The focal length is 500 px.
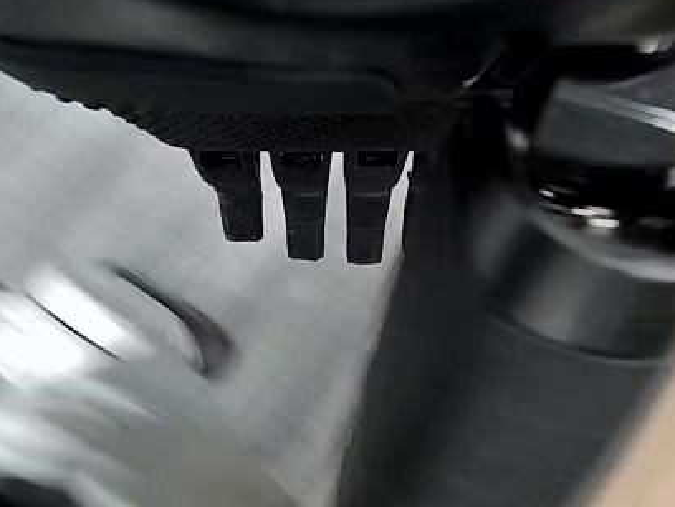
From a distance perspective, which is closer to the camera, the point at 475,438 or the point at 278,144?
the point at 475,438

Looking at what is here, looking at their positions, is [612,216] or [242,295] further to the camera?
[242,295]

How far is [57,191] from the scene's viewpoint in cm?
58.7

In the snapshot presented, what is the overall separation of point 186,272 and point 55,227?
0.16 meters

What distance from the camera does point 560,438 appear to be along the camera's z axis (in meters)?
0.06

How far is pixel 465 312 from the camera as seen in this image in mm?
58

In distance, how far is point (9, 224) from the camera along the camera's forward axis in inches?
22.73

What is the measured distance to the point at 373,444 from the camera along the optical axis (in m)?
0.08

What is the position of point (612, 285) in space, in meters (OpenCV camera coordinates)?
(0.029, 0.003, 0.053)

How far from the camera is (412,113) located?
0.07 meters

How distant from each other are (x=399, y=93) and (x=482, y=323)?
1.19 inches

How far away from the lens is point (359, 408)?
7.9cm

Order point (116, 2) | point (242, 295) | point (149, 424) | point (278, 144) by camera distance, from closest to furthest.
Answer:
point (116, 2), point (278, 144), point (149, 424), point (242, 295)

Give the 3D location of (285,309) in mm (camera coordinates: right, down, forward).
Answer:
(-64, 67, 610)

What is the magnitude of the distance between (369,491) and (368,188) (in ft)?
0.28

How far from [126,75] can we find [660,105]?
6.4cm

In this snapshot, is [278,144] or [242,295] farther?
[242,295]

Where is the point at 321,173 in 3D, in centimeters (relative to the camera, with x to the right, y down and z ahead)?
(-0.4, -2.2, 13.6)

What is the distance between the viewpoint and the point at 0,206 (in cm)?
57.7

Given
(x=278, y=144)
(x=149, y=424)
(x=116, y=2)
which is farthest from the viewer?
(x=149, y=424)

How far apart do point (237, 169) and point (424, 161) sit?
0.06 metres

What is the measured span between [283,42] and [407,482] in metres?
0.06

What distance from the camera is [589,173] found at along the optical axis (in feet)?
0.20
